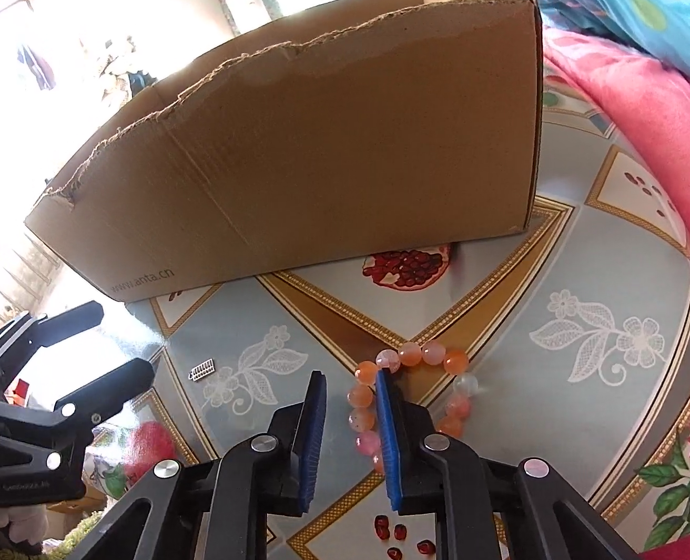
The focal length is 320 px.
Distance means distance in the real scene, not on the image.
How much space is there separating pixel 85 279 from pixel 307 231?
0.689ft

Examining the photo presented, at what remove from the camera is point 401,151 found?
12.7 cm

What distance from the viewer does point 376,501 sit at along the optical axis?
105 millimetres

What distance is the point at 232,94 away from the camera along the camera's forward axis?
0.344 ft

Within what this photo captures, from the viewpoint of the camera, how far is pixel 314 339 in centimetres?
16.1

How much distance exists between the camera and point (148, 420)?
16.2 centimetres

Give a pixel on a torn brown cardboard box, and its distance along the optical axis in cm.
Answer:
(324, 158), 13.2 cm

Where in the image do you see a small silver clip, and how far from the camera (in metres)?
[202,369], 0.172 metres

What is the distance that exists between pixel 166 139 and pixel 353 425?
148mm

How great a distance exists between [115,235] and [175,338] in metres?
0.08

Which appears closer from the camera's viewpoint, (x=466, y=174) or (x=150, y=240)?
(x=466, y=174)

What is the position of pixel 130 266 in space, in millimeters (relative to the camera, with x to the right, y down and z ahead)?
(-156, -13, 199)

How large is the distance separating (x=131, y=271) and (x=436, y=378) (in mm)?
218

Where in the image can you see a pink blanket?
(687, 179)

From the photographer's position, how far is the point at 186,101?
0.346ft

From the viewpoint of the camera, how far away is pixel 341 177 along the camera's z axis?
0.14m

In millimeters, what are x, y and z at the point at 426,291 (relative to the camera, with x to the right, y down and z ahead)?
(40, 5, 158)

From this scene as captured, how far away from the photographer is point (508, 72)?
0.09m

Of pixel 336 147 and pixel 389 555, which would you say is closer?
pixel 389 555

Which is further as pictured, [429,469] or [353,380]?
[353,380]

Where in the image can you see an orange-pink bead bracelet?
[411,358]
